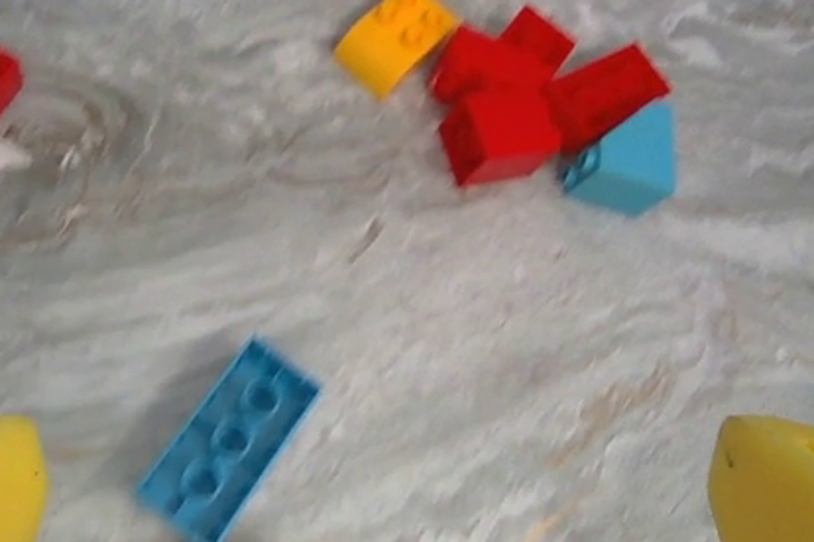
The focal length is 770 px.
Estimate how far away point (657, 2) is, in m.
0.442
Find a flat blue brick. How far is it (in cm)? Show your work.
Position in the image: (229, 444)
Edges: (172, 523), (292, 365)
Apparent size = √((292 − 172)² + (523 − 365)²) = 198 px
Real size ≈ 6.2 cm
Distance = focal length × real size / apparent size = 770 × 6.2 / 198 = 24.1 cm
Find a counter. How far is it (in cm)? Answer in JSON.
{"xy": [553, 346], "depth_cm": 32.7}
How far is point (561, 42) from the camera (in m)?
0.372
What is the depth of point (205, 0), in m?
0.350
